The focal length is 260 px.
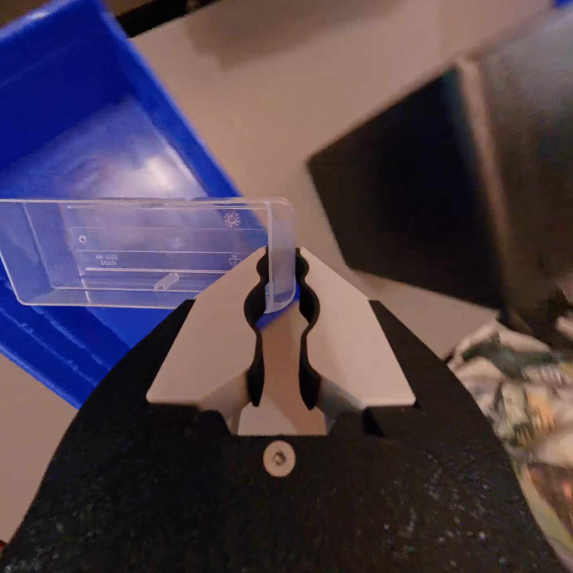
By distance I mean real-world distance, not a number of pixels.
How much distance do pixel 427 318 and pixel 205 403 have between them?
0.452 m

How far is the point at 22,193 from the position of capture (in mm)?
250

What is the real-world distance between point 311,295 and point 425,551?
0.230 feet

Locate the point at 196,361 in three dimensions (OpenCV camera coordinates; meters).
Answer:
(-0.025, 0.021, 0.074)

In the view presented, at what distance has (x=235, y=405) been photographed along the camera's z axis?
0.233ft

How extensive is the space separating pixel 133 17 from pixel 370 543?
40.2 centimetres

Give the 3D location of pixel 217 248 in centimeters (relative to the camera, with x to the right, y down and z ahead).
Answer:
(-4.0, -2.2, 15.0)

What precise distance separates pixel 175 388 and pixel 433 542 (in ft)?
0.190

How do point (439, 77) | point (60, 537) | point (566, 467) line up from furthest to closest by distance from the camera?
1. point (566, 467)
2. point (439, 77)
3. point (60, 537)

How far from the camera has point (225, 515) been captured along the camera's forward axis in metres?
0.044

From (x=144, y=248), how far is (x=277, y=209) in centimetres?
8.5

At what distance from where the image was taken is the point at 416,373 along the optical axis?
7.2cm

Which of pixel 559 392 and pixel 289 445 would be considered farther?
pixel 559 392

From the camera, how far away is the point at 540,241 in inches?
6.55

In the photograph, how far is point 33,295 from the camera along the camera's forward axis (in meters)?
0.150

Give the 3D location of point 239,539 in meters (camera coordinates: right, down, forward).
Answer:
(-0.007, 0.039, 0.042)

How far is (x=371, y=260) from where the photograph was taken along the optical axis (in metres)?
0.302

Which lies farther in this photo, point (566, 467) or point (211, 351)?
point (566, 467)

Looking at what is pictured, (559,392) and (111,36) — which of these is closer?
(111,36)

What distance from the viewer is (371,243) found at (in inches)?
11.13

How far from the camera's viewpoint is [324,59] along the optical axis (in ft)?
1.000

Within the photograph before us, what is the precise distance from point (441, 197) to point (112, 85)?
0.303 metres

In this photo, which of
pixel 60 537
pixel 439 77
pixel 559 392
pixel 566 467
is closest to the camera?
pixel 60 537
